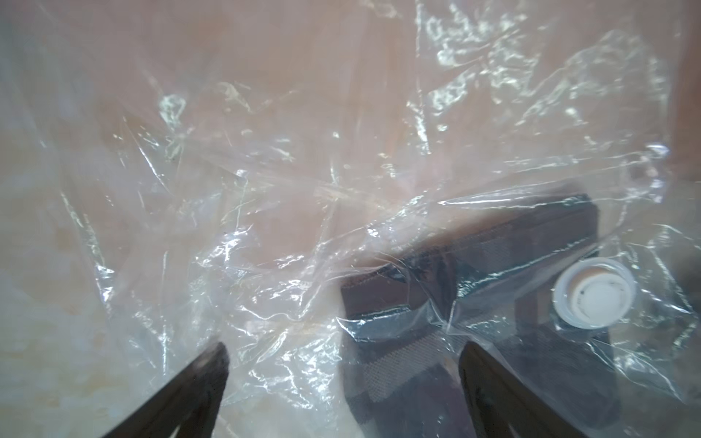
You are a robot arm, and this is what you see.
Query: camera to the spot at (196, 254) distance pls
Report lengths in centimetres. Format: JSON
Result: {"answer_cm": 15.6}
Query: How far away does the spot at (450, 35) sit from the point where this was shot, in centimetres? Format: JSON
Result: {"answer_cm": 16.1}
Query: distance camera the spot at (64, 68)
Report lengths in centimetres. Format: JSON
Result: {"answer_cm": 12.4}
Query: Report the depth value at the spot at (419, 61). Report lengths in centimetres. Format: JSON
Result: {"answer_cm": 16.0}
